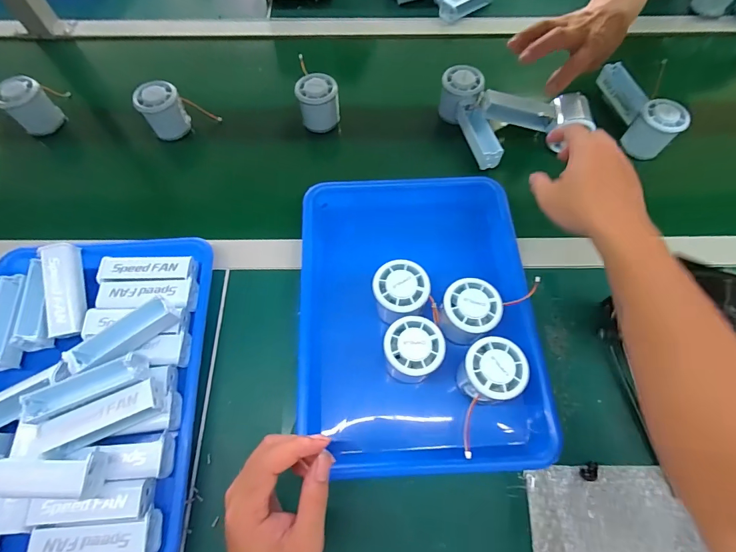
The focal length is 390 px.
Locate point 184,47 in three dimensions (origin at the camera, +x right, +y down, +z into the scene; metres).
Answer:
(-0.344, -0.428, 0.723)

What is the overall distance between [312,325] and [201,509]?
20.2 cm

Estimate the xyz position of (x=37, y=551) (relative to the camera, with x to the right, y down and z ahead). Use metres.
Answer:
(-0.284, 0.237, 0.332)

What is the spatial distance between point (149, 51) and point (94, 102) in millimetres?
161

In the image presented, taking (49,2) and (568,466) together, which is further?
(49,2)

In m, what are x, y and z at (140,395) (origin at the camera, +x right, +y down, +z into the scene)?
(-0.213, 0.111, 0.361)

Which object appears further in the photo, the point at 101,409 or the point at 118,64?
the point at 118,64

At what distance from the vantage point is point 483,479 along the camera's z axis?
1.224 ft

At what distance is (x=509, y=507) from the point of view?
1.184 ft

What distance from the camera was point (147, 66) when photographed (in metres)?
0.73

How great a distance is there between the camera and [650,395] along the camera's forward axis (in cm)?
29.9

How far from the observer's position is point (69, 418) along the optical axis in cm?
35.6

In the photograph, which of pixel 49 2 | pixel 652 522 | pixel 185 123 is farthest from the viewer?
pixel 49 2

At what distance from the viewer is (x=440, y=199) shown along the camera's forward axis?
1.627 feet

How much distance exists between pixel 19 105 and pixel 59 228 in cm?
22.9

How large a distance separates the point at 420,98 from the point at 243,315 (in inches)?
23.01

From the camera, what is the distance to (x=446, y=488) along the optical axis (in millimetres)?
375

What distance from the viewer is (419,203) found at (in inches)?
19.62

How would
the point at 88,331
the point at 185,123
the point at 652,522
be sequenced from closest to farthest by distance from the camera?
the point at 652,522 → the point at 88,331 → the point at 185,123

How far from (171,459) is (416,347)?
264 mm

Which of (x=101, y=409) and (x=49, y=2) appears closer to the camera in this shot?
(x=101, y=409)

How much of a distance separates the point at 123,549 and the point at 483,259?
0.45 meters

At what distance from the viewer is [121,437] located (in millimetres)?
372
